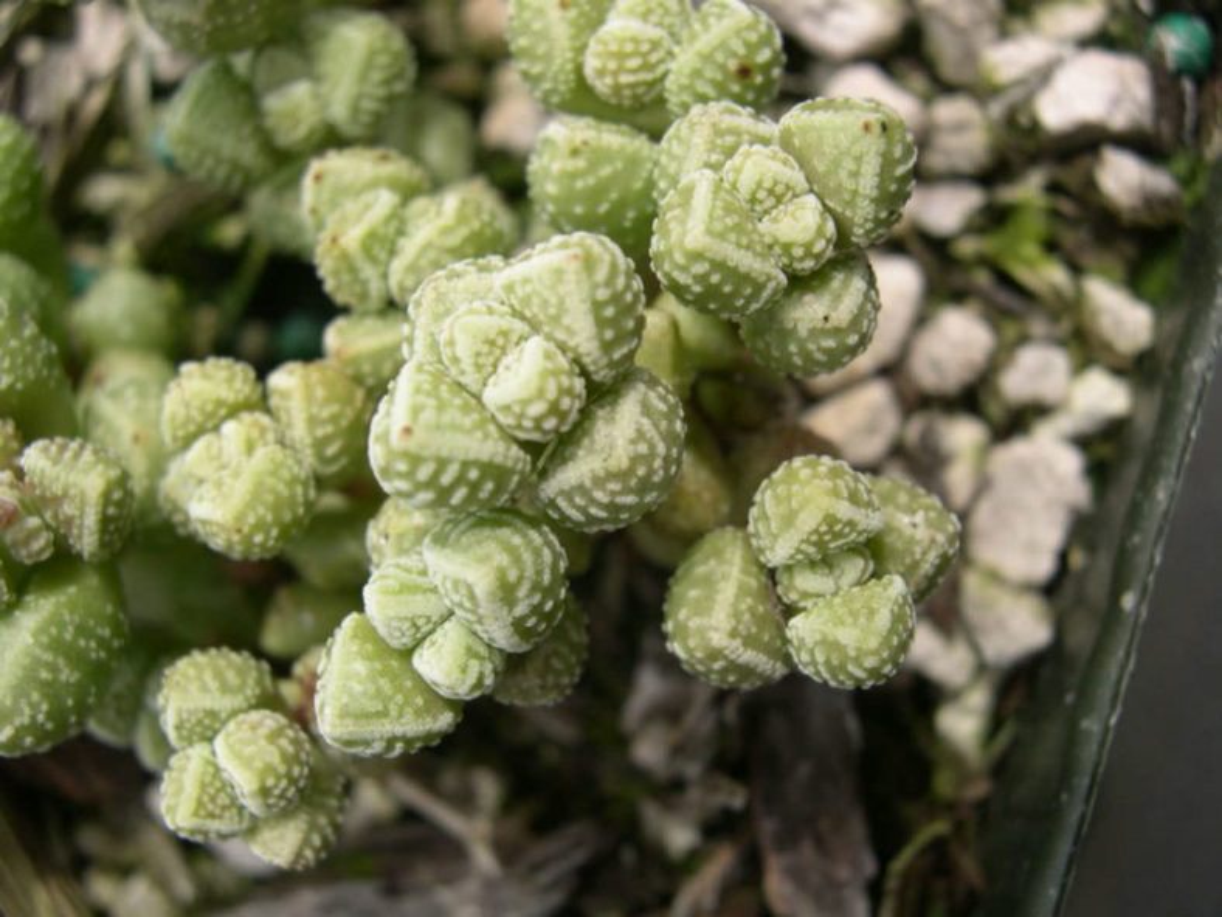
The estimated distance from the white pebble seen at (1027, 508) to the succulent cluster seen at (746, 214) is 4.0 cm.
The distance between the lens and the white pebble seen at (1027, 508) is 11.6 cm.
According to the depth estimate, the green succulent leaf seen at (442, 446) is 7.9 cm from the camera.
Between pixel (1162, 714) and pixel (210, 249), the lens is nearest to pixel (1162, 714).
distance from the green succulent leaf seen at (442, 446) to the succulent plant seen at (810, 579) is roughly 2.0 cm
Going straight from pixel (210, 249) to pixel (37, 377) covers 3.3 cm.
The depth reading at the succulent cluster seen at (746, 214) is 8.5 cm.
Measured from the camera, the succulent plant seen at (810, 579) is 8.8 cm away.
